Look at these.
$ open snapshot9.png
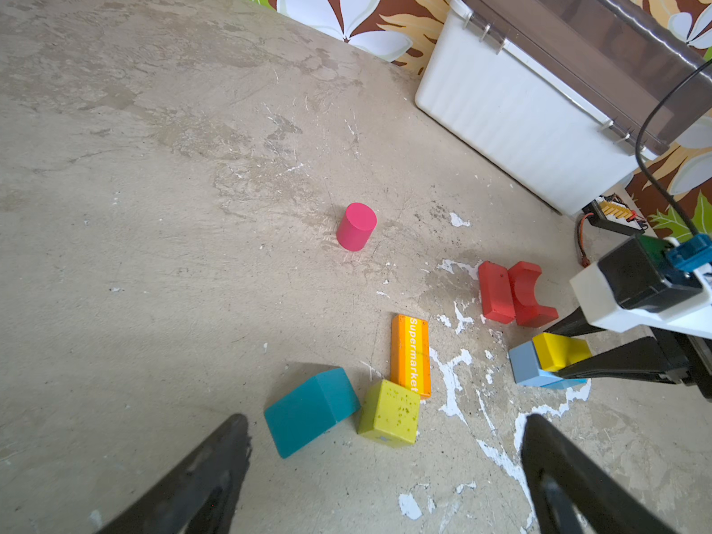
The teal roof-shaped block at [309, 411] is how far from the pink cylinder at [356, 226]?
~138 mm
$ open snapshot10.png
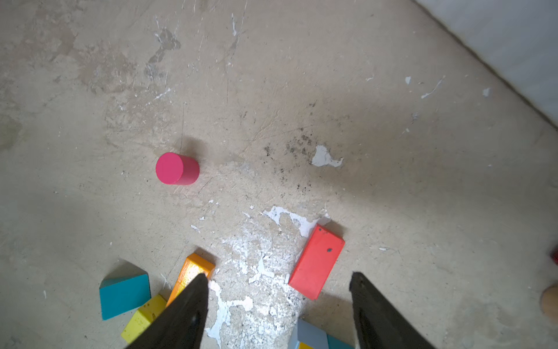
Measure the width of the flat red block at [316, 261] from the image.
~31 mm
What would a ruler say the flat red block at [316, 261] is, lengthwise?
~61 mm
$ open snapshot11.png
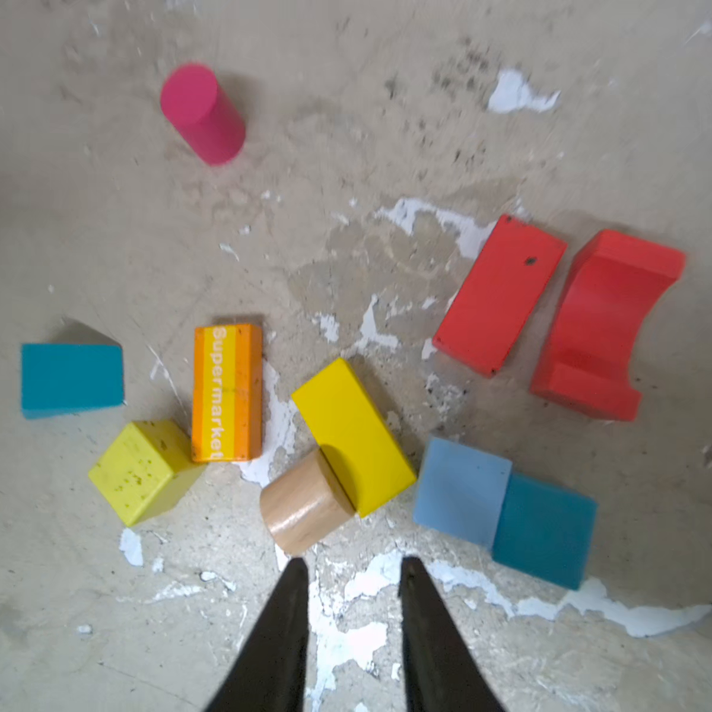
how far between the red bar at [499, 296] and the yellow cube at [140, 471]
~164 mm
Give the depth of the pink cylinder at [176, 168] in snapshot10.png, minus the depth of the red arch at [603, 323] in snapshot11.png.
29 mm
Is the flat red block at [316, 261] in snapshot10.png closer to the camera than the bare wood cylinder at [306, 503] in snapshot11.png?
No
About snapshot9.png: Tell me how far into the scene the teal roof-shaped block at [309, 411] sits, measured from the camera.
~181 mm
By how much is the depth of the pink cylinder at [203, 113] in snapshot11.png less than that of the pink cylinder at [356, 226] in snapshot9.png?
75 mm
